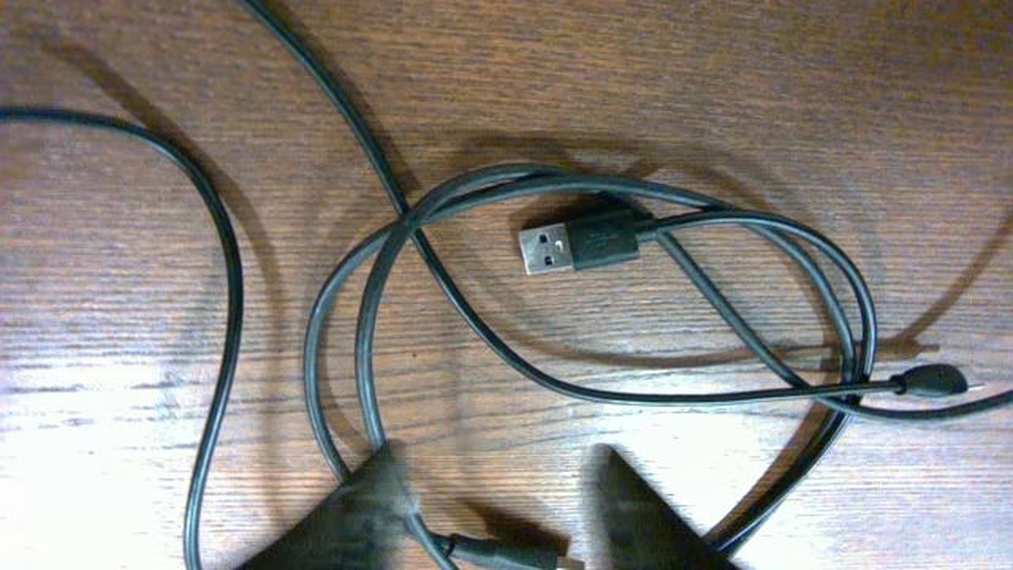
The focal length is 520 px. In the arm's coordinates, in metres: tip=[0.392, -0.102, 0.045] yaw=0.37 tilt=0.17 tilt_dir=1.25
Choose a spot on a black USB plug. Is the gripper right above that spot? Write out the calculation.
Black USB plug: at (581, 244)
Where the gripper would land: (484, 344)
Error right in the image ≈ 0.026 m
Error up in the image ≈ 0.030 m
Image right, in the arm's axes = (cos(yaw), sin(yaw)) = (cos(0.37), sin(0.37)) = (0.932, 0.362)
Image up, in the arm's axes = (-sin(yaw), cos(yaw)) = (-0.362, 0.932)
Move = error right · image right + error up · image up = 0.026 · (0.932, 0.362) + 0.030 · (-0.362, 0.932) = (0.013, 0.037) m
Target = tip + move = (0.392, -0.102) + (0.013, 0.037) = (0.405, -0.065) m
Distance to move = √(0.013² + 0.037²) = 0.039 m
Lined up (within 0.02 m)? 0.039 ≥ 0.02, so no
